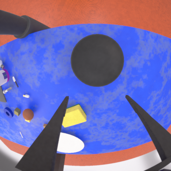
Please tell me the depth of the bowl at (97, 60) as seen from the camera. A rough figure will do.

Roughly 276 millimetres

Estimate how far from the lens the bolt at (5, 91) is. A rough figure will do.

Roughly 306 millimetres

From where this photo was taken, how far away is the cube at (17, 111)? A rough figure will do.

Roughly 342 millimetres

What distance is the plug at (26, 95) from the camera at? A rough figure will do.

Roughly 319 millimetres

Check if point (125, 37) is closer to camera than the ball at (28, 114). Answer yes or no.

Yes

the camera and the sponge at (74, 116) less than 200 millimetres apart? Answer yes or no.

No

